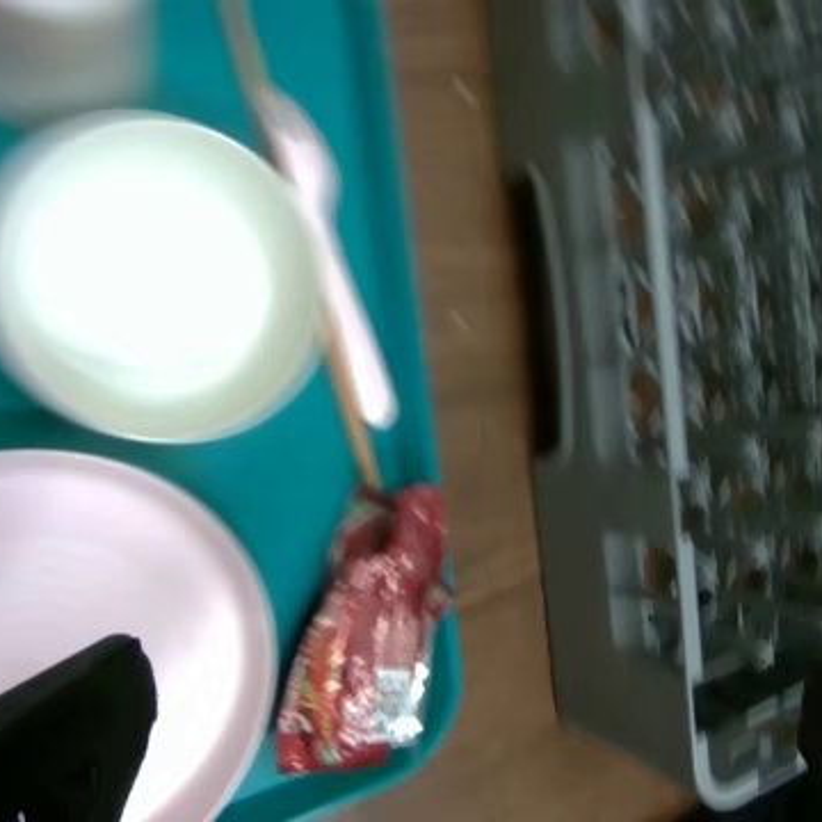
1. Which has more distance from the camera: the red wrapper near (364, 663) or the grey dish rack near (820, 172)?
The grey dish rack.
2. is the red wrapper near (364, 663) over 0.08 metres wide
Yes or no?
No.
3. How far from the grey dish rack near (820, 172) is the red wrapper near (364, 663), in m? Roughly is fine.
0.43 metres.
